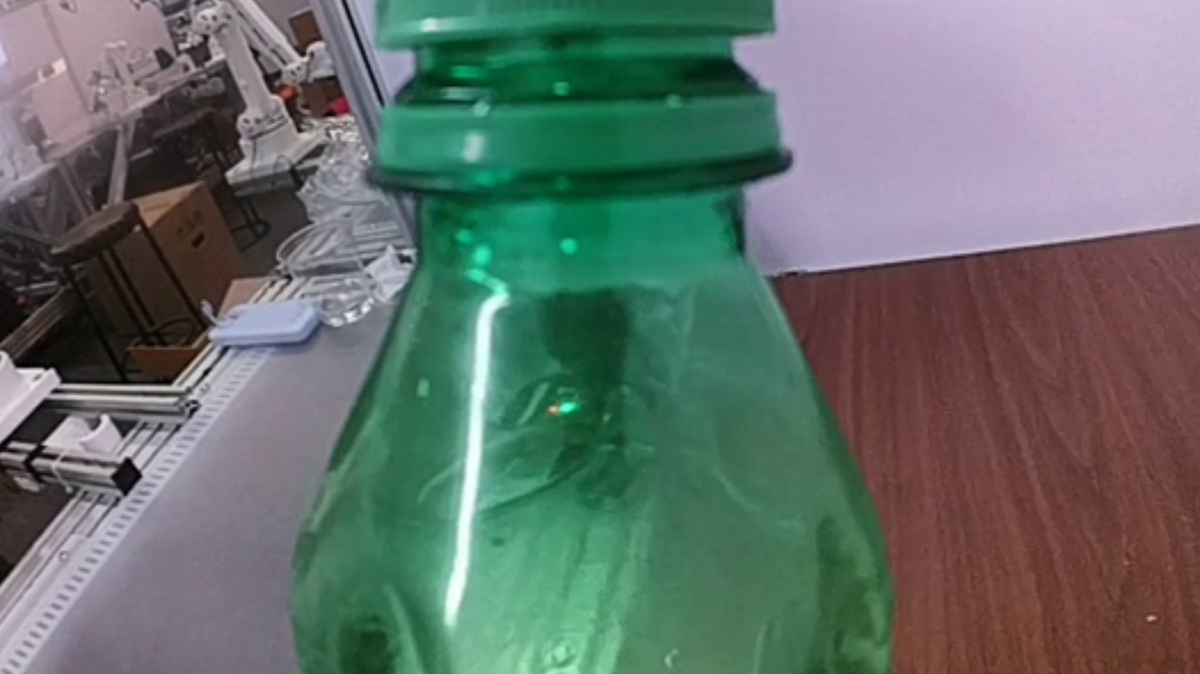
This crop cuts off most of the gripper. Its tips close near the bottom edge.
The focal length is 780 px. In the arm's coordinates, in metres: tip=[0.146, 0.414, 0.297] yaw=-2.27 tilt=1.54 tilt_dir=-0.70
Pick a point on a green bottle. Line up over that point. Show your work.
Green bottle: pixel (593, 576)
Spot straight below the gripper: below the image
Error right in the image ~ 0.013 m
Error up in the image ~ -0.023 m, after correcting for the viewing angle (in raw pixels, the point is above the landing spot)
Image right, in the arm's axes = (cos(yaw), sin(yaw)) = (cos(-2.27), sin(-2.27)) = (-0.644, -0.765)
Image up, in the arm's axes = (-sin(yaw), cos(yaw)) = (0.765, -0.644)
Move = error right * image right + error up * image up = 0.013 * (-0.644, -0.765) + (-0.023) * (0.765, -0.644) = (-0.026, 0.005) m
Target = tip + move = (0.146, 0.414) + (-0.026, 0.005) = (0.120, 0.419) m
Length of the move = sqrt((-0.026)**2 + 0.005**2) = 0.026 m
Lined up to begin with (within 0.02 m)? 0.026 >= 0.02, so no
